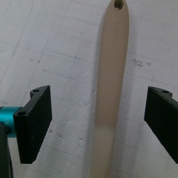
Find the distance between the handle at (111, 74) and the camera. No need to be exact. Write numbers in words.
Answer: thirteen centimetres
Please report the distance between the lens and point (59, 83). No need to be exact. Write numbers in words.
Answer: fourteen centimetres
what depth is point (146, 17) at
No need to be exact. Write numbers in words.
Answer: sixteen centimetres
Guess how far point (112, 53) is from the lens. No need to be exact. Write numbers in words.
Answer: thirteen centimetres
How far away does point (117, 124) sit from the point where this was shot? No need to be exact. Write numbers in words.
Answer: thirteen centimetres
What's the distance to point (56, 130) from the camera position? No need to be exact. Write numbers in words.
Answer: thirteen centimetres
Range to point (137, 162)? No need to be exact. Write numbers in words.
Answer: twelve centimetres
